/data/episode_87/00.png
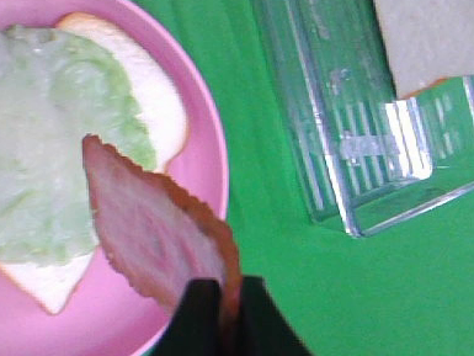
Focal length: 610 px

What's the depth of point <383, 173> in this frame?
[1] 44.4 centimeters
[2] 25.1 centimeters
1

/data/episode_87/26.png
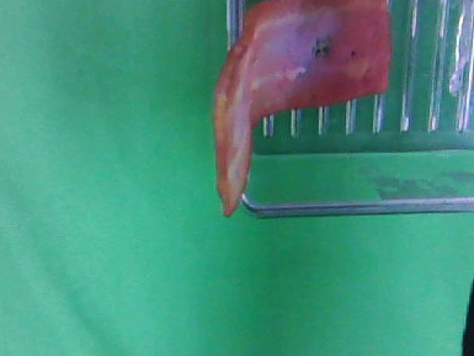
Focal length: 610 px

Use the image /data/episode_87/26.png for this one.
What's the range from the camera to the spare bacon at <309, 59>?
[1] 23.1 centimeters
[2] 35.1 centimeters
1

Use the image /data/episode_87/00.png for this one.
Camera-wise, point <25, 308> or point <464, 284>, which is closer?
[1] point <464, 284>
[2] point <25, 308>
2

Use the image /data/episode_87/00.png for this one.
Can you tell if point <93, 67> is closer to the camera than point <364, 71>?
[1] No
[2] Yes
2

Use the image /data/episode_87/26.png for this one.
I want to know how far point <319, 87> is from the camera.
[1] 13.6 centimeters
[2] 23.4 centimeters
2

